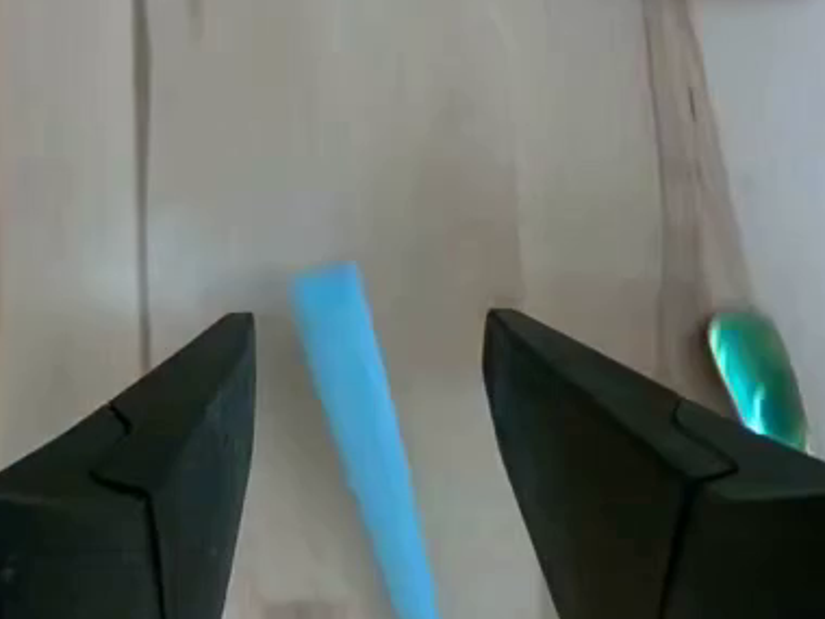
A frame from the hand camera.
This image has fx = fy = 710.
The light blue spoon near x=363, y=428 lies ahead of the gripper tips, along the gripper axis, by 4 cm.
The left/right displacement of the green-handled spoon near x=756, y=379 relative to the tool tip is 9 cm right.
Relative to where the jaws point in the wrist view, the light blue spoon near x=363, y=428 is 4 cm down.
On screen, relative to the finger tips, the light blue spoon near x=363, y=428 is lower.
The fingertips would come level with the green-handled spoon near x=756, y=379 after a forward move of 4 cm.
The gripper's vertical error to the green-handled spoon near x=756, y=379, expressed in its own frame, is 3 cm down.
